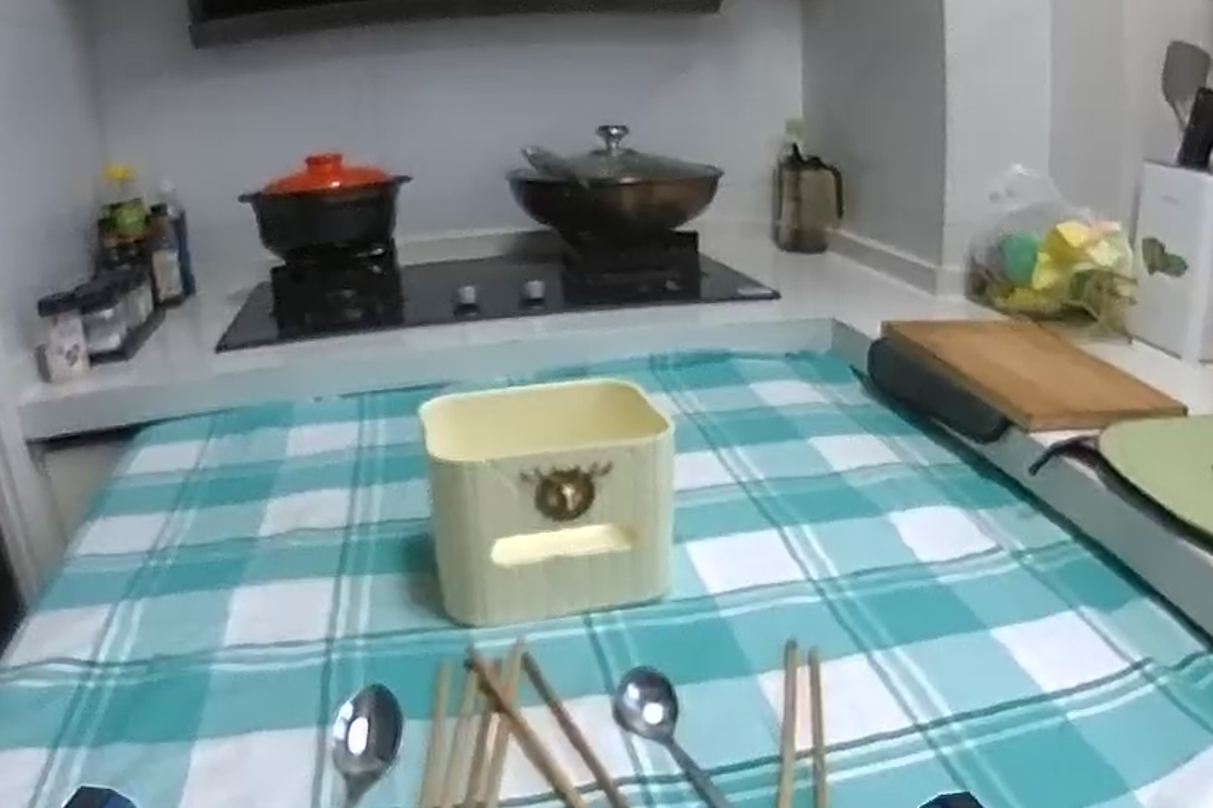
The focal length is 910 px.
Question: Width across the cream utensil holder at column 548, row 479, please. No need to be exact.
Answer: Around 157 mm

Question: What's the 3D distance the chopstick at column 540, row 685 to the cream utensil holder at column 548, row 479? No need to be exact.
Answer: Around 128 mm

